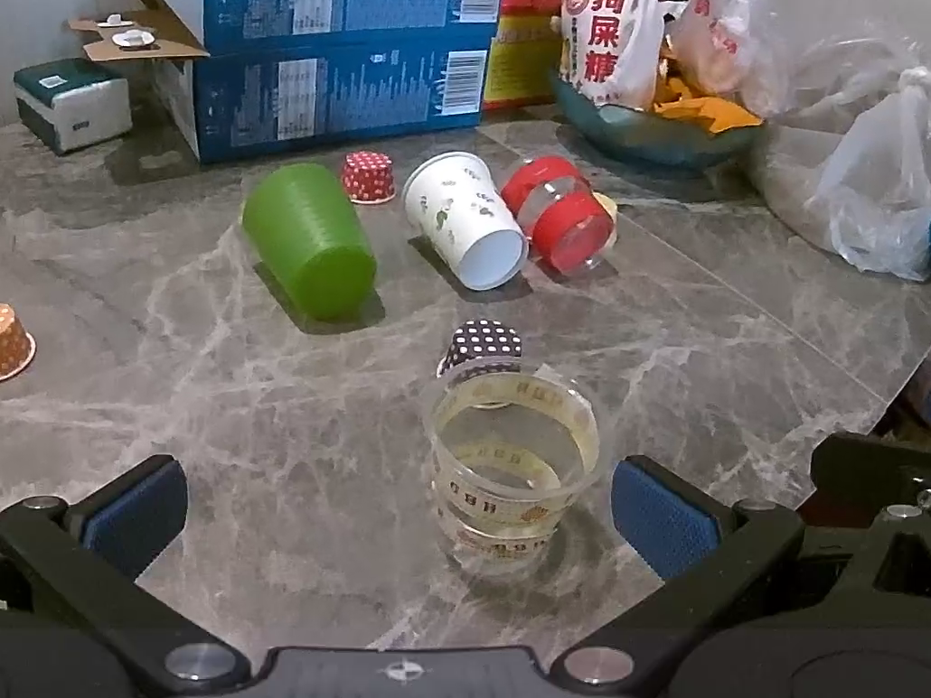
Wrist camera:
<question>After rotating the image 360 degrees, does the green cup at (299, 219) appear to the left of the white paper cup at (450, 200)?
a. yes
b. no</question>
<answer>a.</answer>
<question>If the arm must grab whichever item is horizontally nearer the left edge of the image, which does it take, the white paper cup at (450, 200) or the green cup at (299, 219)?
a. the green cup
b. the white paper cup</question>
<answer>a.</answer>
